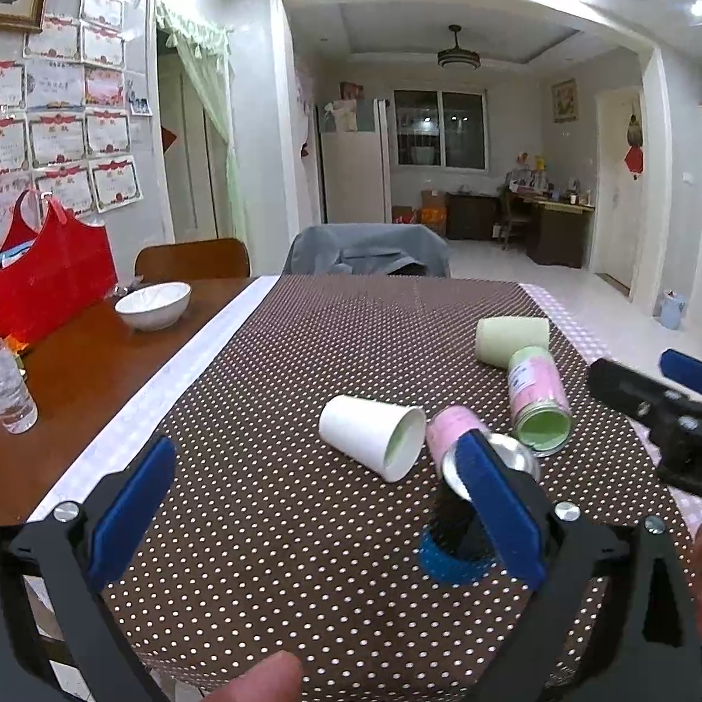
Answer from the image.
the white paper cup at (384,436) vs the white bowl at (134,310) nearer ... white paper cup
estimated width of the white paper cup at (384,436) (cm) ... 6.0
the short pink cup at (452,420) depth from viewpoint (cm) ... 30.9
